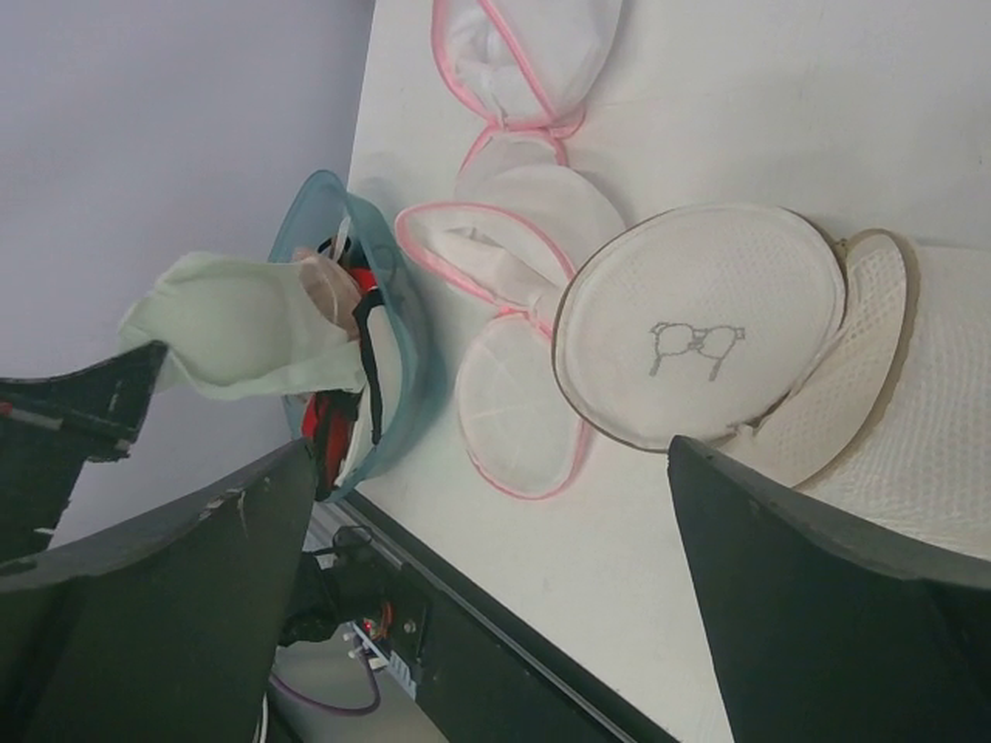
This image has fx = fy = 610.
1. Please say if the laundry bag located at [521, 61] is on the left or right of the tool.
right
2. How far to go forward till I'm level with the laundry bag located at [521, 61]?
0.358 metres
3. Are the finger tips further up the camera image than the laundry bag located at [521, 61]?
no
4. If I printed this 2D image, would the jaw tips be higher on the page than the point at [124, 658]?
yes
